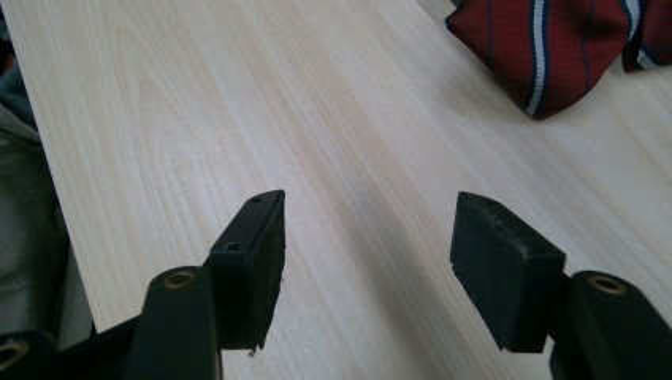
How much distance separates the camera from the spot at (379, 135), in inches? 6.3 inches
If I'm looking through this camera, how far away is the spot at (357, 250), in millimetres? 151 millimetres
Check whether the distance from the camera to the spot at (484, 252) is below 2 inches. no
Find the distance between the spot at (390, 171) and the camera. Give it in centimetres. 15.6 centimetres
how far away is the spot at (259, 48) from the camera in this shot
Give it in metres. 0.183 metres
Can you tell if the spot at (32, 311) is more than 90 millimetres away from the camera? yes
